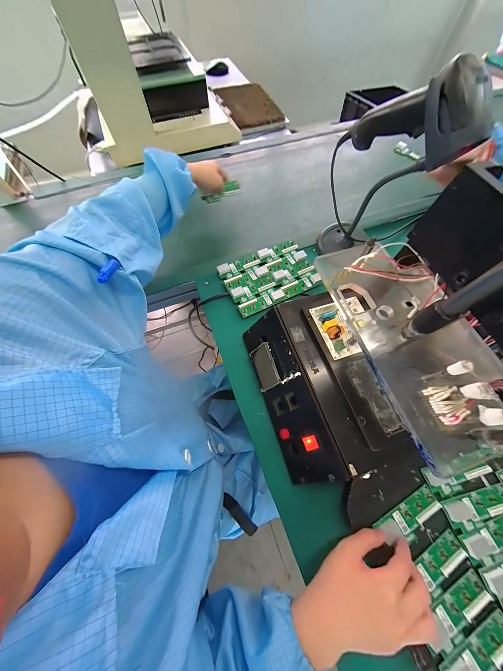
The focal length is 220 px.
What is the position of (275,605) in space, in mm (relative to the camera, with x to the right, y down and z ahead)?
(27, 303, 243)

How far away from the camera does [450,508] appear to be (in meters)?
0.30

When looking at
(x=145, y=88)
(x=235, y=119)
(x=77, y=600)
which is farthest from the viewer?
(x=235, y=119)

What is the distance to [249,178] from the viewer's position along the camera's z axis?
0.65m

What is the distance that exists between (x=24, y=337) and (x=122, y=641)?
0.740 ft

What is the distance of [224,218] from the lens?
0.58 metres

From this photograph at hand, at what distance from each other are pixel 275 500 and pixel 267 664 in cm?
13.6

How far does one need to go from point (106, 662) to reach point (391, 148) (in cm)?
116.0

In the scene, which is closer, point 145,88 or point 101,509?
point 101,509

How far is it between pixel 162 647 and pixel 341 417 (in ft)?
0.88

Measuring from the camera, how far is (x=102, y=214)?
30.6 cm

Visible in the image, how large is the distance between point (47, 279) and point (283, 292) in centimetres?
36.7

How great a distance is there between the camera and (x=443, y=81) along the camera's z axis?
0.820 ft

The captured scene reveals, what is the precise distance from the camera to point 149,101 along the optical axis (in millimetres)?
728

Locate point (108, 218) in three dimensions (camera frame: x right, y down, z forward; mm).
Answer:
(-204, -166, 310)

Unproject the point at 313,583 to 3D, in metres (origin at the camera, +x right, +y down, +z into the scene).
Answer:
(0.071, 0.286, 0.251)

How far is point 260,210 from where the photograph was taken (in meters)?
0.59

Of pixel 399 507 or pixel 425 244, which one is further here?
pixel 399 507

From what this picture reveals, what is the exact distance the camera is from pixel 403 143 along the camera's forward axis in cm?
72.8

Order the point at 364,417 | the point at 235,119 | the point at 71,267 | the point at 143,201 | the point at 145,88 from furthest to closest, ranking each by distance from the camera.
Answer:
the point at 235,119 → the point at 145,88 → the point at 143,201 → the point at 364,417 → the point at 71,267

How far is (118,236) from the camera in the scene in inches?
12.36

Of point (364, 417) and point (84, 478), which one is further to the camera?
point (364, 417)

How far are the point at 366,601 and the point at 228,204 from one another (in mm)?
715
